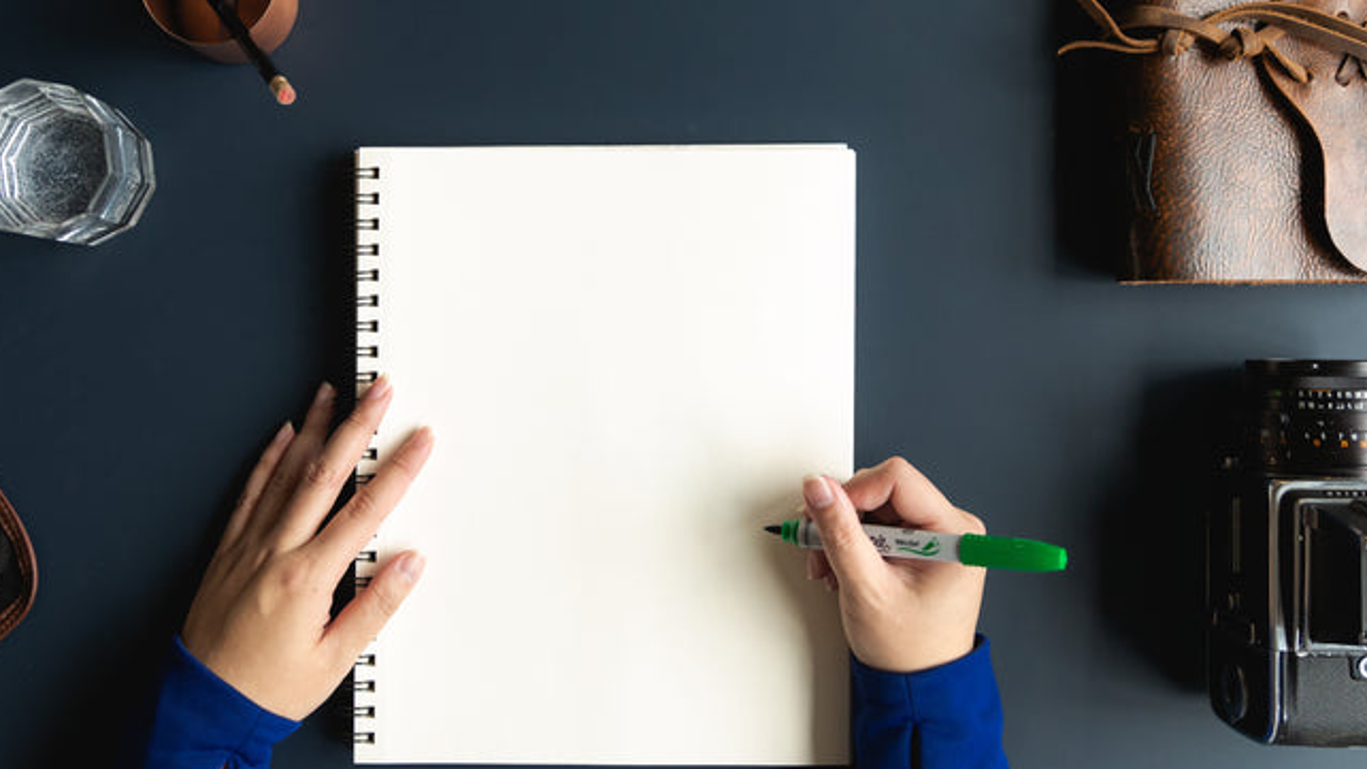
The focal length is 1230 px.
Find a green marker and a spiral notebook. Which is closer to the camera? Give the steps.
Green marker: pixel (940, 546), depth ≈ 53.2 cm
Spiral notebook: pixel (610, 448), depth ≈ 59.2 cm
Depths: 53.2 < 59.2
Closer: green marker
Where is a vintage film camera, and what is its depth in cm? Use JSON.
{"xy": [1340, 565], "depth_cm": 51.1}
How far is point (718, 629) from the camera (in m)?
0.59
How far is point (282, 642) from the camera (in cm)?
55.9
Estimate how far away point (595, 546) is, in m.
0.59
